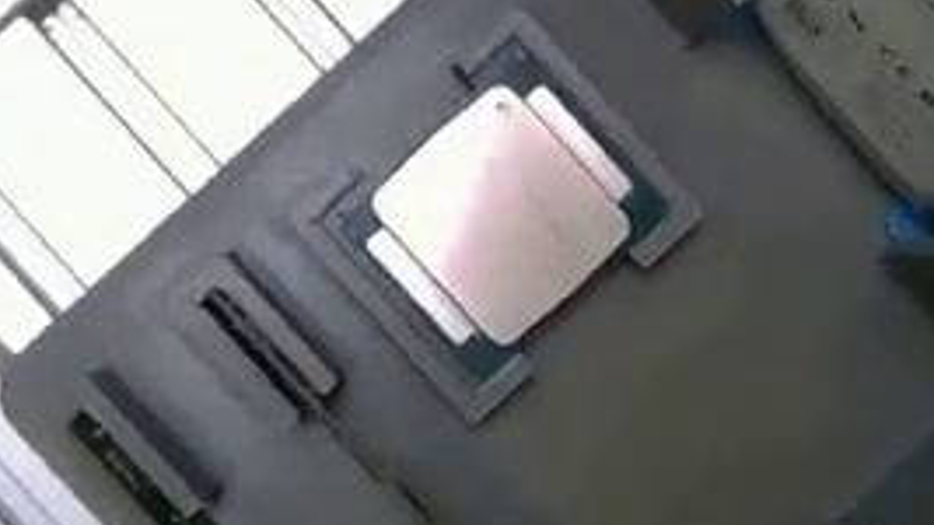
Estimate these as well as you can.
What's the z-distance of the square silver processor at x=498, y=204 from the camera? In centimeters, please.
Roughly 27.8 centimeters.
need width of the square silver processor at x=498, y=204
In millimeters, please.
My estimate is 43 millimeters.
